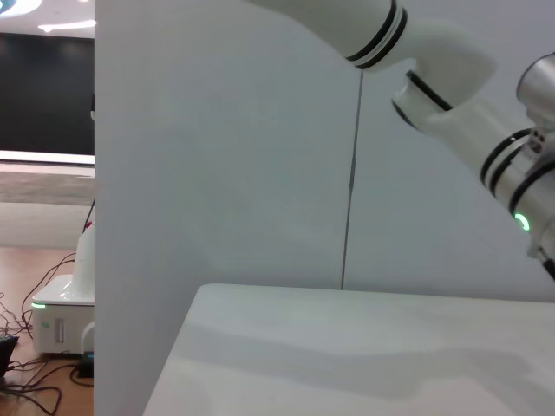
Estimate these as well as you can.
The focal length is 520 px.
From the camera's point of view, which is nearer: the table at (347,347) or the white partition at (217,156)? table
